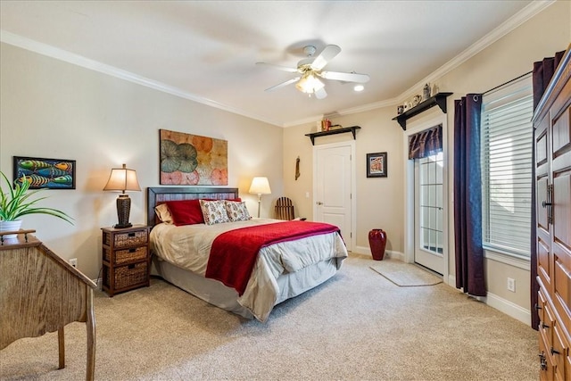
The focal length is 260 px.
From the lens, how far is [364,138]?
4.88 meters

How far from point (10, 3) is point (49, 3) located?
0.31 meters

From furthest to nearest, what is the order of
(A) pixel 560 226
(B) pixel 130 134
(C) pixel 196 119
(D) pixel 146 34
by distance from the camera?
(C) pixel 196 119, (B) pixel 130 134, (D) pixel 146 34, (A) pixel 560 226

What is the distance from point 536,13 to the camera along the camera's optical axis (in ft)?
7.22

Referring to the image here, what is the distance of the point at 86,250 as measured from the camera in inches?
123

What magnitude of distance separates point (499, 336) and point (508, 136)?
5.99 ft

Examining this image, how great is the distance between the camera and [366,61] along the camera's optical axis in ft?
10.3

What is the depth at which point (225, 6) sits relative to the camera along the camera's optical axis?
2.17 meters

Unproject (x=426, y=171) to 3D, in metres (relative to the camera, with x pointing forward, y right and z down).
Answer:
(3.99, 2.15, -0.29)

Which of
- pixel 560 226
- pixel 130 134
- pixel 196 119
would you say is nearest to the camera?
pixel 560 226

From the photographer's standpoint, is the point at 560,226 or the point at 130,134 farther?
the point at 130,134

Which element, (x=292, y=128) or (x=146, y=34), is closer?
(x=146, y=34)

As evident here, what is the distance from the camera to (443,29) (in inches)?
99.3

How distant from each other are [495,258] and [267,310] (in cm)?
232

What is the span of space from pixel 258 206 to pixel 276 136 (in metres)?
1.63

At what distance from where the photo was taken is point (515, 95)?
2436 millimetres

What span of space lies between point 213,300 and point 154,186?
1.93 m

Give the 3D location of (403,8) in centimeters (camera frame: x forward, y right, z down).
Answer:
(220, 99, -153)

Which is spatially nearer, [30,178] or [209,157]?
[30,178]

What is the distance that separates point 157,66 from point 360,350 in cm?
370

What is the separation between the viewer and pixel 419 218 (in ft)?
13.5

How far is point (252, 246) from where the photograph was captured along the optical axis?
7.86 feet

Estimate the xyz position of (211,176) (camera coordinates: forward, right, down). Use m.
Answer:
(4.45, -1.27, -0.24)
